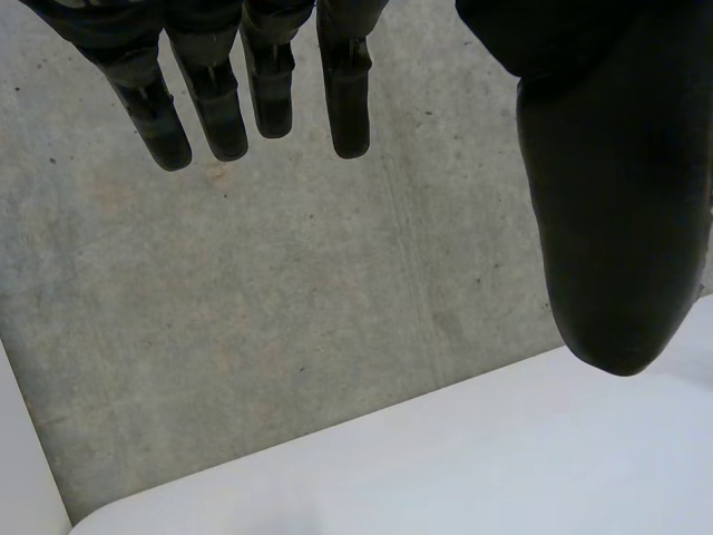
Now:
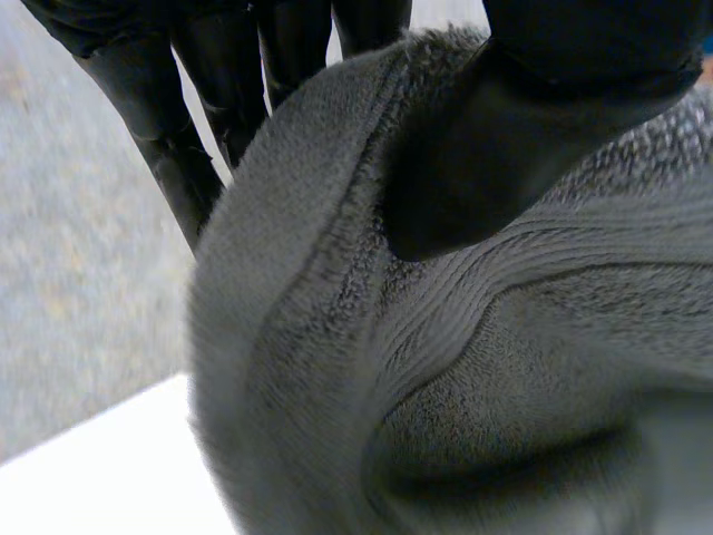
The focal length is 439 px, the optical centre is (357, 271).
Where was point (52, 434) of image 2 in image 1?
[206, 465]
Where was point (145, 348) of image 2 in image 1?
[286, 406]
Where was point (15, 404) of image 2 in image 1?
[183, 435]
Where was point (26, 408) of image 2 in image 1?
[190, 440]
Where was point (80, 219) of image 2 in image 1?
[251, 290]
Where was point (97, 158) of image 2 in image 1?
[271, 239]
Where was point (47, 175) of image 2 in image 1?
[232, 252]
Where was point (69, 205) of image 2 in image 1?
[245, 278]
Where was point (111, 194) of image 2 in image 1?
[278, 270]
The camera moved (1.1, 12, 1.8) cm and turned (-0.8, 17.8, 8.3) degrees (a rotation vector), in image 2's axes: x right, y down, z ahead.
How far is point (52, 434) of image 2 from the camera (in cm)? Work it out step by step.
Match in image 1: (206, 465)
Lens distortion: small
With the camera's turn undone = (206, 465) rotated by (0.8, -17.8, -8.3) degrees = (68, 523)
Shift in y = 523 - 434 = 89 px
Pixels from centre = 523 - 271 = 252 px
Depth = (focal length * move down - pixels from centre * move ahead) / shift = (439 * 12 - 252 * 1.8) / 89 = (5268 - 453.6) / 89 = 4814.4 / 89 = 54.1 cm
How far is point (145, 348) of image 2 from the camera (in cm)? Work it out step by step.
Match in image 1: (286, 406)
Lens distortion: small
With the camera's turn undone = (286, 406) rotated by (0.8, -17.8, -8.3) degrees = (158, 432)
Shift in y = 432 - 348 = 84 px
Pixels from centre = 432 - 271 = 161 px
Depth = (focal length * move down - pixels from centre * move ahead) / shift = (439 * 12 - 161 * 1.8) / 84 = (5268 - 289.8) / 84 = 4978.2 / 84 = 59.3 cm
